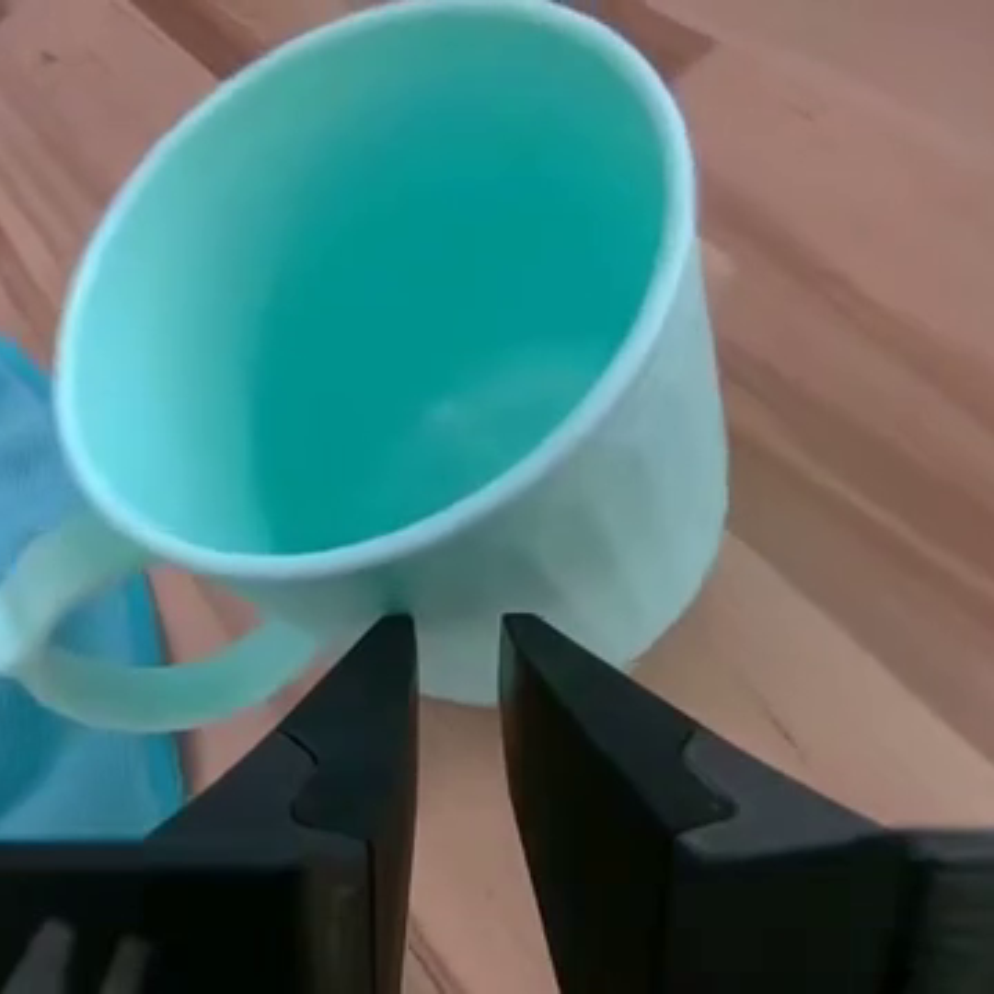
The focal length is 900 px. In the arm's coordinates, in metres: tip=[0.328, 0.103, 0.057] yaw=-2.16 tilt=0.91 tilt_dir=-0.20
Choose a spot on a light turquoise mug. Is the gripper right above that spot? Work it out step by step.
Light turquoise mug: pixel (385, 396)
Going straight down, the gripper lands at: (466, 652)
Offset right in the image ≈ -0.026 m
Offset up in the image ≈ 0.062 m
Image right, in the arm's axes = (cos(yaw), sin(yaw)) = (cos(-2.16), sin(-2.16)) = (-0.556, -0.831)
Image up, in the arm's axes = (-sin(yaw), cos(yaw)) = (0.831, -0.556)
Move = offset right × image right + offset up × image up = -0.026 × (-0.556, -0.831) + 0.062 × (0.831, -0.556) = (0.066, -0.013) m
Goal = tip + move = (0.328, 0.103) + (0.066, -0.013) = (0.394, 0.090) m
Length of the move = √(0.066² + (-0.013)²) = 0.067 m
Lined up (within 0.02 m)? 0.067 ≥ 0.02, so no
